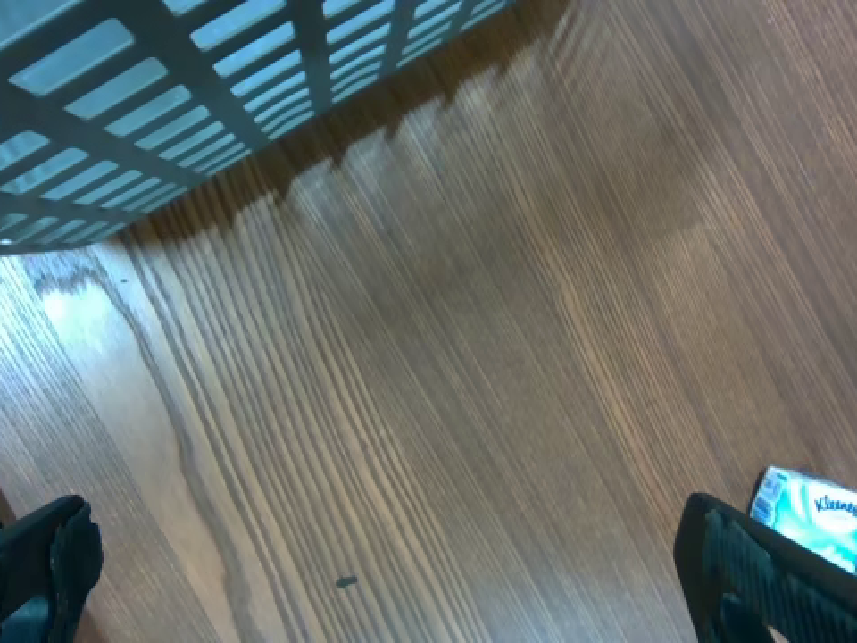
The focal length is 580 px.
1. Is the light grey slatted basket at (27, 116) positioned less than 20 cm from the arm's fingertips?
Yes.
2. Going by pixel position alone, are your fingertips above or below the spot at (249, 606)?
Above.
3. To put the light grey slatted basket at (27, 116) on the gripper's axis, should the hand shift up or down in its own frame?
Up.
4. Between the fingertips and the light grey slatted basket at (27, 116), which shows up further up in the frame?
The light grey slatted basket at (27, 116).
